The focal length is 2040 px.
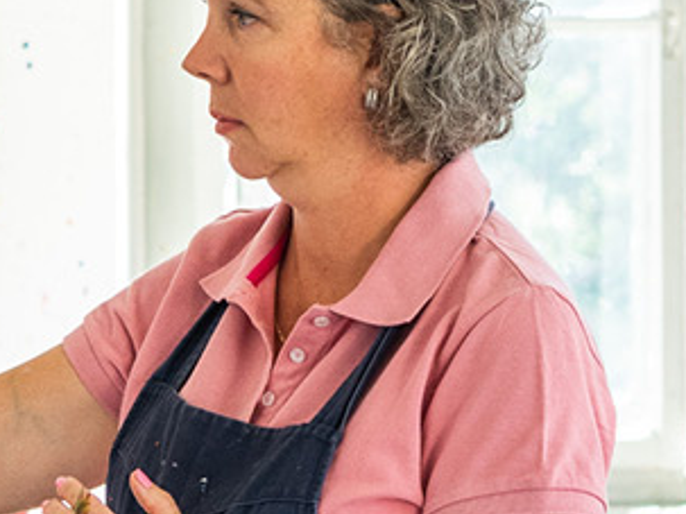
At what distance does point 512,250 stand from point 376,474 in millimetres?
206

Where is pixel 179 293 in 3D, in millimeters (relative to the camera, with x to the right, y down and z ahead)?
(-135, 30, 1701)

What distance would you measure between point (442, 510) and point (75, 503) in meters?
0.26

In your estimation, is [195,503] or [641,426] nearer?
[195,503]

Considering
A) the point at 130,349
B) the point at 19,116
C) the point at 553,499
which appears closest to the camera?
the point at 553,499

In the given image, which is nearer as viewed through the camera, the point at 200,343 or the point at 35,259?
the point at 200,343

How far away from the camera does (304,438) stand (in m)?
1.50

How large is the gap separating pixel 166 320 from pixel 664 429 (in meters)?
2.03

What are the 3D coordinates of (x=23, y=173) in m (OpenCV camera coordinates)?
(-0.51, -0.13, 3.23)

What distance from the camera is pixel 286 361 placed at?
5.17 feet

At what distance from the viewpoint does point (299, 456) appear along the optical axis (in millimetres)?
1497

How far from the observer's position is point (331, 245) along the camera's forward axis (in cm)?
163

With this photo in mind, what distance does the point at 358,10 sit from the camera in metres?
1.55

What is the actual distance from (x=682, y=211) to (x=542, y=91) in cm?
31

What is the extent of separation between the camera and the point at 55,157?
323 cm

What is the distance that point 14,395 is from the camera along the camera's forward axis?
1725 millimetres

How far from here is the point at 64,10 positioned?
3216mm

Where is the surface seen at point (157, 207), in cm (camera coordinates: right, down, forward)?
(-32, -9, 348)

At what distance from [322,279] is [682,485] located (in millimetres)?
2066

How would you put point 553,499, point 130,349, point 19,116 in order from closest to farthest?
point 553,499 → point 130,349 → point 19,116

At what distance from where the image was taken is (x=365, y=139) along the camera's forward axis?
1.58 m

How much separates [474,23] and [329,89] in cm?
12

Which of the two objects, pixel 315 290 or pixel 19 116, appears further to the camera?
pixel 19 116
